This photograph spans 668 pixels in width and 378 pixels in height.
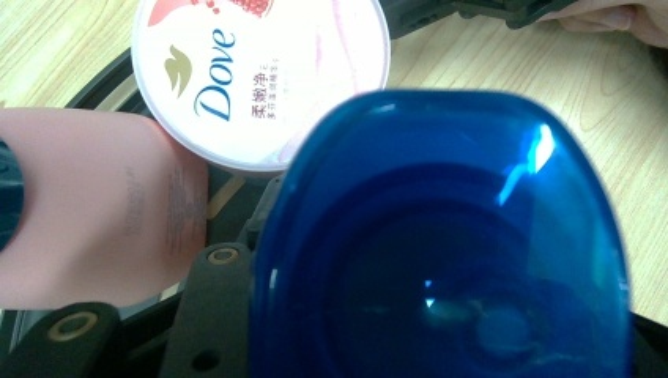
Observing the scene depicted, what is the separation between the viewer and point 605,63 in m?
0.223

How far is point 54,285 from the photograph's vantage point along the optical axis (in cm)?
9.4

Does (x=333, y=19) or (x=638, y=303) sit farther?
(x=638, y=303)

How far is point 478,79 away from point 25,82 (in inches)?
10.34

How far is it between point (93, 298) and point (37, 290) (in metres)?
0.016

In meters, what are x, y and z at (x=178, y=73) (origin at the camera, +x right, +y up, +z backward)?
(-0.057, 0.043, -0.125)

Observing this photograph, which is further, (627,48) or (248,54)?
(627,48)

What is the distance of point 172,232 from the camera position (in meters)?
0.126

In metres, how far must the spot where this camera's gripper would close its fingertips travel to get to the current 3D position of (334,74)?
0.054

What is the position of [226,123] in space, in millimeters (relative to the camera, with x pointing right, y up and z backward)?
(-39, 24, -125)

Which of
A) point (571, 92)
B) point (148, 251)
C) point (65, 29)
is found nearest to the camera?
point (148, 251)

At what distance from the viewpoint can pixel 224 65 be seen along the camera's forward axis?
0.414 ft

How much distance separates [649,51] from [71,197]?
32.6cm

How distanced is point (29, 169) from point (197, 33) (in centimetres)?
7.2

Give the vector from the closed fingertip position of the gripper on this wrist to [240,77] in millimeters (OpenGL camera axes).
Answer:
(-44, 49, -13)

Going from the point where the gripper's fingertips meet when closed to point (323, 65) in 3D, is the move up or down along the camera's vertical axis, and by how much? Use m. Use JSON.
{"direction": "up", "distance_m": 0.055}

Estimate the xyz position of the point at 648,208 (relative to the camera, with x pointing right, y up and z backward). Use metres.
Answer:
(0.200, -0.012, -0.216)

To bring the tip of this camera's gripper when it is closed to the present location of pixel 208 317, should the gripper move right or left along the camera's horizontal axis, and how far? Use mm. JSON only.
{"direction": "left", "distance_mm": 31}

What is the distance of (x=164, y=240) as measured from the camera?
12.0cm

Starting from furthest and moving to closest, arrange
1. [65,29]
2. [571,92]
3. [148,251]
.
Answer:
[571,92], [65,29], [148,251]

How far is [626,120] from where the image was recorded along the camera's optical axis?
0.724 ft

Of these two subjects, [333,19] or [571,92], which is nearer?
[333,19]

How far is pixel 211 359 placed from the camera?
0.171 feet

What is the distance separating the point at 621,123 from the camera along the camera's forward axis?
0.722ft

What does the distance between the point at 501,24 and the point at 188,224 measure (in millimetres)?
221

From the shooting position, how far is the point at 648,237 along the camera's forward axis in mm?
215

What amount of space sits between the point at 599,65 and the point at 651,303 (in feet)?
0.506
